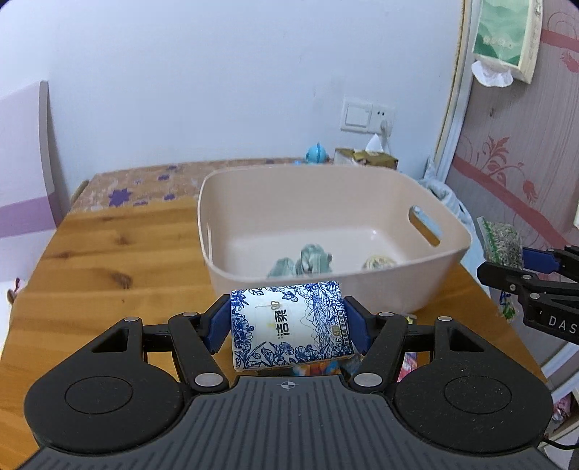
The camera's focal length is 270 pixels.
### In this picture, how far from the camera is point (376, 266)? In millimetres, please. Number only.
353

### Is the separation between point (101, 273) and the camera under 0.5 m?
yep

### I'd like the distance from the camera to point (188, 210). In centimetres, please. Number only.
46.5

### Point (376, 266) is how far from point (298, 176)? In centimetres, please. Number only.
16.4

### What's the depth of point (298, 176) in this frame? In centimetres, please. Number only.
36.9

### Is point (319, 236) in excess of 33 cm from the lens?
yep

